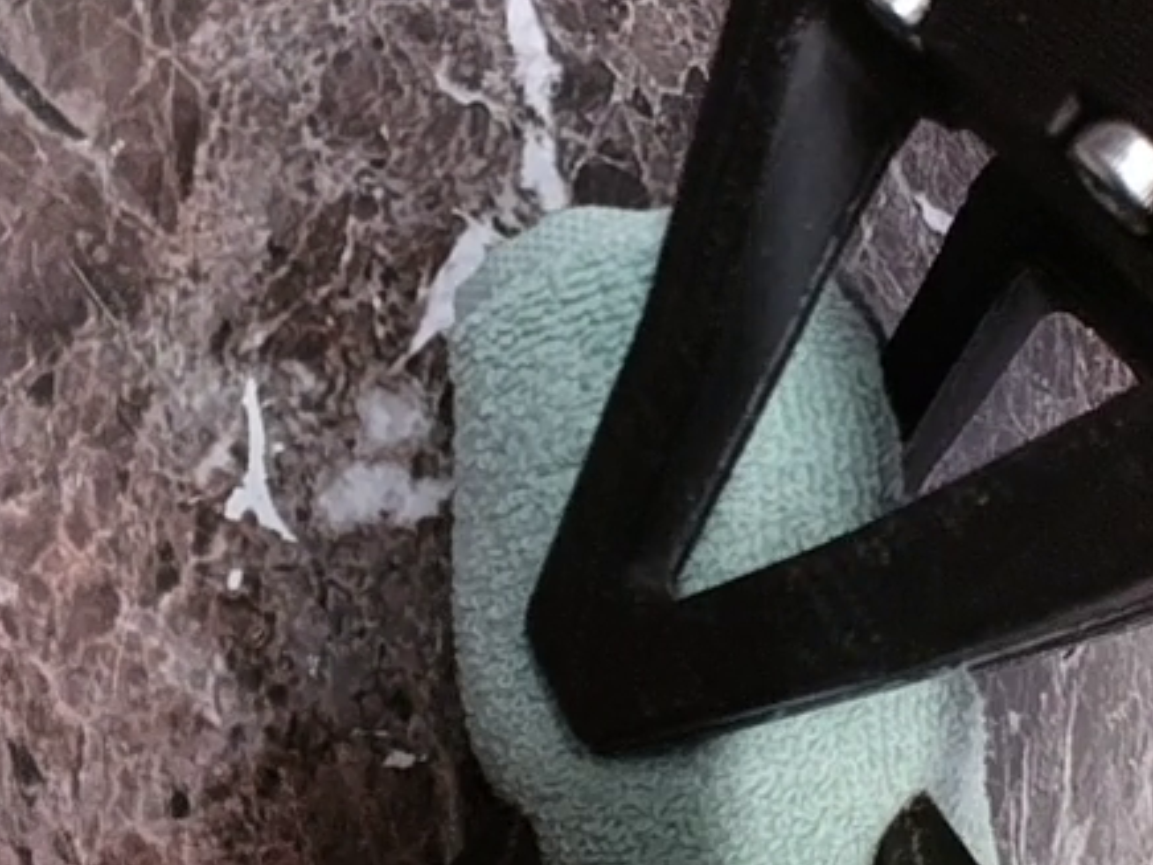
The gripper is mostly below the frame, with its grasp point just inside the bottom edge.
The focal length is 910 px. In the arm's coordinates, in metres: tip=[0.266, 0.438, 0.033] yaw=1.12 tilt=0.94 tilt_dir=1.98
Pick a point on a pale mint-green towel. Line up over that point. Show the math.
Pale mint-green towel: pixel (710, 863)
Spot straight below the gripper: (708, 834)
Offset right in the image: about -0.014 m
Offset up in the image: about 0.003 m
Image right, in the arm's axes = (cos(yaw), sin(yaw)) = (cos(1.12), sin(1.12)) = (0.436, 0.900)
Image up, in the arm's axes = (-sin(yaw), cos(yaw)) = (-0.900, 0.436)
Move = offset right * image right + offset up * image up = -0.014 * (0.436, 0.900) + 0.003 * (-0.900, 0.436) = (-0.009, -0.011) m
New position = tip + move = (0.266, 0.438) + (-0.009, -0.011) = (0.257, 0.427) m
Length of the move = sqrt((-0.009)^2 + (-0.011)^2) = 0.014 m
Already lined up (within 0.02 m)? 0.014 < 0.02, so yes
